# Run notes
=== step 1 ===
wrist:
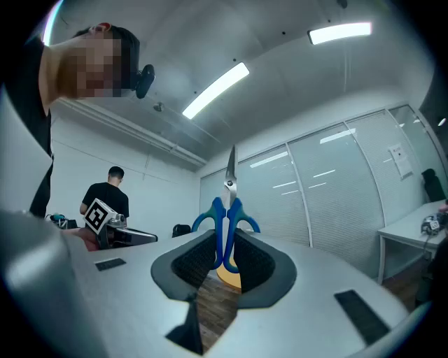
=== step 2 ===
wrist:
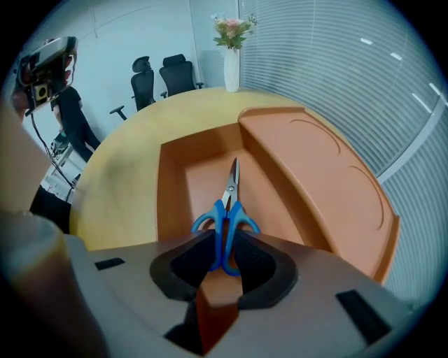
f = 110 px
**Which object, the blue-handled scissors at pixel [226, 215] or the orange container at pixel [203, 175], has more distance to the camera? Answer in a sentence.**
The orange container is the more distant one.

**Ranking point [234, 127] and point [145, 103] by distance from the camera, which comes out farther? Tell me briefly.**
Farther: point [145, 103]

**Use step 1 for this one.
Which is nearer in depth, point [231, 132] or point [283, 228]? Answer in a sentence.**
Point [283, 228] is the nearer one.

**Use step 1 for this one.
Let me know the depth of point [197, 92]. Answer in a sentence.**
Point [197, 92] sits about 1.93 m away.

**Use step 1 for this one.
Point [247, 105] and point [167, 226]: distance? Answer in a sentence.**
It's about 3.27 m.

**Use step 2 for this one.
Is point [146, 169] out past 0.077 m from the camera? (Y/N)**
Y

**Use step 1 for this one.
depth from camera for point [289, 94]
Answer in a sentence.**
The depth is 1.78 m.

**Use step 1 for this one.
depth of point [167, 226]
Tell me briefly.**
1.98 m, roughly.

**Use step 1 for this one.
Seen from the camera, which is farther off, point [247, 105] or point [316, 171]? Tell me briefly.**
Farther: point [247, 105]

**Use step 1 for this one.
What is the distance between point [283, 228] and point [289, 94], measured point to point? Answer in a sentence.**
I'd say 2.73 m.

